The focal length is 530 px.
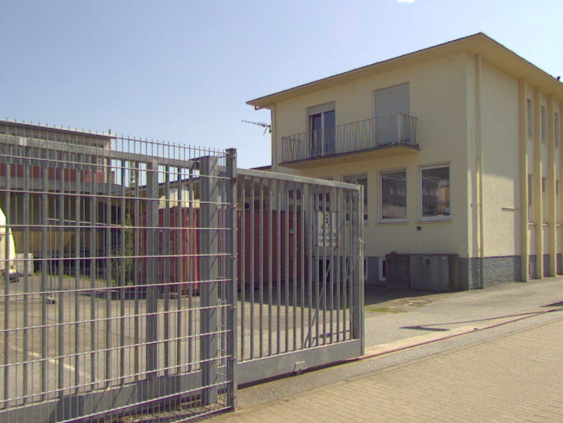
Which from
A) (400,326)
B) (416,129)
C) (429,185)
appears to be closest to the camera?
(400,326)

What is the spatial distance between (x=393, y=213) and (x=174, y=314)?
13.6 m

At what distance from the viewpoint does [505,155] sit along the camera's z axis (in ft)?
63.0

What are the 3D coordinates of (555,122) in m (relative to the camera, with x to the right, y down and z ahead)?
(10.70, -3.34, 22.93)

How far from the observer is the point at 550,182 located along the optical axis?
2288 cm

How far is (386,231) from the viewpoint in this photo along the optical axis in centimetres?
1885

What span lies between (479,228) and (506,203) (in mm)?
2307

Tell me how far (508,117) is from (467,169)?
3.66 metres

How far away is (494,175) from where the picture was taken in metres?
18.5

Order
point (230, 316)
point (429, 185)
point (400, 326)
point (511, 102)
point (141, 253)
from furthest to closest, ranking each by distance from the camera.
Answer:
1. point (429, 185)
2. point (511, 102)
3. point (230, 316)
4. point (400, 326)
5. point (141, 253)

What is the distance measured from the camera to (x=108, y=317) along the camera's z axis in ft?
32.8

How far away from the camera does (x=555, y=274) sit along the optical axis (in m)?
22.6

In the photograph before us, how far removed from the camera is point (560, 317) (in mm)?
10487

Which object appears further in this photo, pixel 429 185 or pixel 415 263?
pixel 429 185

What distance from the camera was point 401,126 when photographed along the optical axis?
18619 mm

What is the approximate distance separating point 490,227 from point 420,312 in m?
7.13

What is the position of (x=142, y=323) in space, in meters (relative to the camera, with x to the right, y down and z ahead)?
(-2.52, 1.95, 9.18)

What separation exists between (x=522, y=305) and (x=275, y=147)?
11850mm

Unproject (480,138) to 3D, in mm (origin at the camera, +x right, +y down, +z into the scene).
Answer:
(6105, -2173, 17695)

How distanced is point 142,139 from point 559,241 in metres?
22.4

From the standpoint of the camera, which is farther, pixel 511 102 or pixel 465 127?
pixel 511 102

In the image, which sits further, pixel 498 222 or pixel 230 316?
pixel 498 222

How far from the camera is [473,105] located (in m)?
17.3
